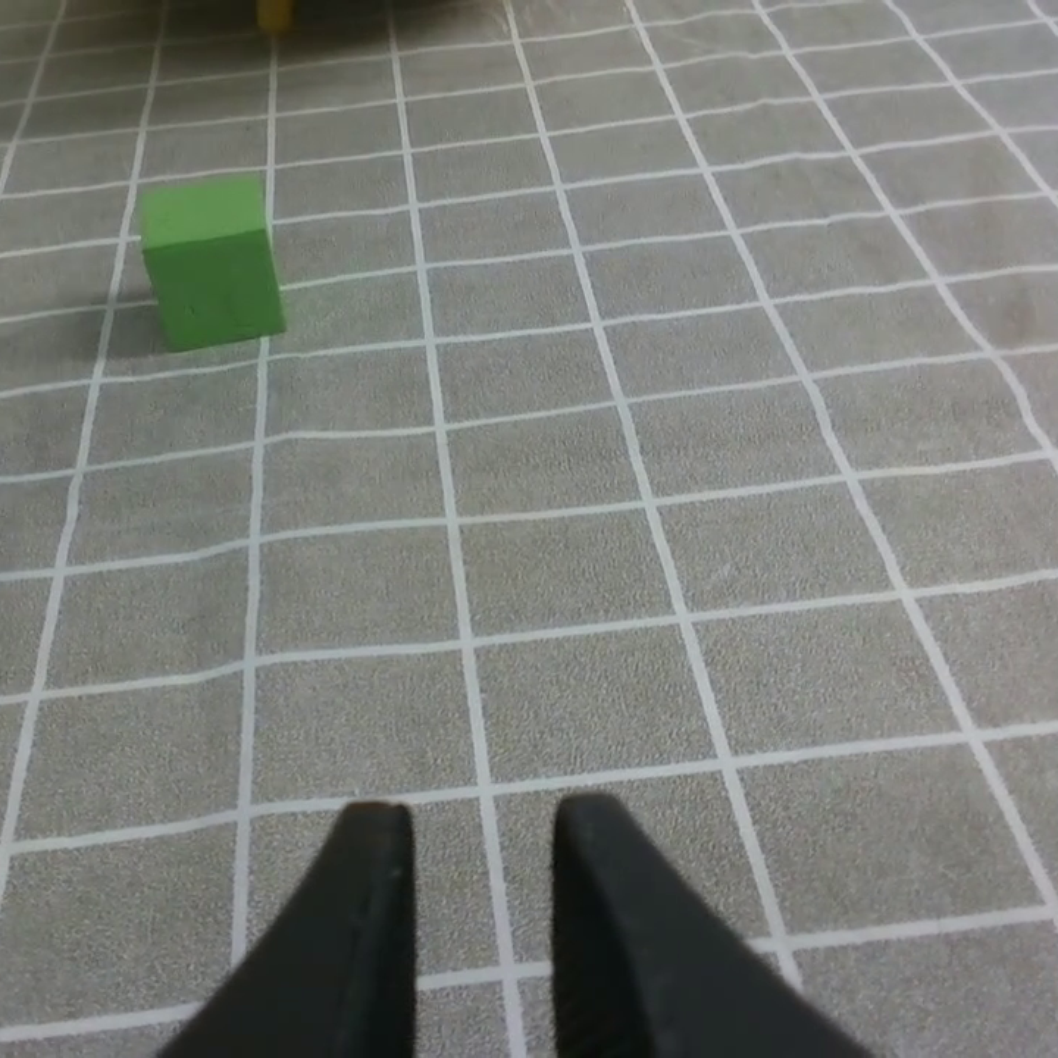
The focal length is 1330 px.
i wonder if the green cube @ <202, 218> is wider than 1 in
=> Yes.
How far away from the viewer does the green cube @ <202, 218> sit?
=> 15.3 in.
